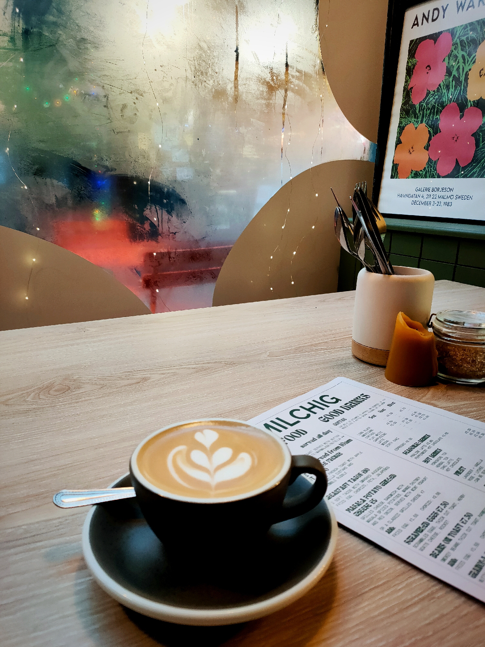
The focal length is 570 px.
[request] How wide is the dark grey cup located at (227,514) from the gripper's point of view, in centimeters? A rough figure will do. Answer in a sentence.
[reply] The dark grey cup located at (227,514) has a width of 10 centimeters.
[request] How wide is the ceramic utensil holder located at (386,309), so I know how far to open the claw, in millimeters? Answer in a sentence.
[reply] Side to side, the width of the ceramic utensil holder located at (386,309) is about 100 millimeters.
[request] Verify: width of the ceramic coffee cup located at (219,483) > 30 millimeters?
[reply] Yep.
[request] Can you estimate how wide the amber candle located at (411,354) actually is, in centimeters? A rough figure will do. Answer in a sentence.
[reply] Edge to edge, the amber candle located at (411,354) spans 6 centimeters.
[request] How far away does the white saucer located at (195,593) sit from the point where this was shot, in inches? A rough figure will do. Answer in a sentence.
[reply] Measured from the camera, the white saucer located at (195,593) is 12 inches away.
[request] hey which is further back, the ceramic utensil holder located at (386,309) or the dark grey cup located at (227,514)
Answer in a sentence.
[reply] Between the dark grey cup located at (227,514) and the ceramic utensil holder located at (386,309), the one that lies farther from the camera is the ceramic utensil holder.
